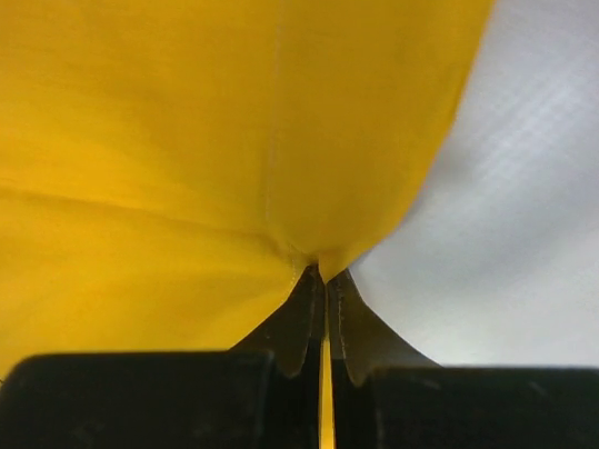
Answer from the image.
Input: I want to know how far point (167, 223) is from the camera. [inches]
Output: 5.9 inches.
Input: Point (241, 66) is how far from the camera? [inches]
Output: 4.3 inches.
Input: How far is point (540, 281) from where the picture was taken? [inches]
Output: 5.2 inches.
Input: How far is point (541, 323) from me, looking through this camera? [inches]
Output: 5.7 inches.
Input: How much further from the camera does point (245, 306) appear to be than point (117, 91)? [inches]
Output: 1.5 inches.
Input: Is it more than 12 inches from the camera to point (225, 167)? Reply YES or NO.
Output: NO.
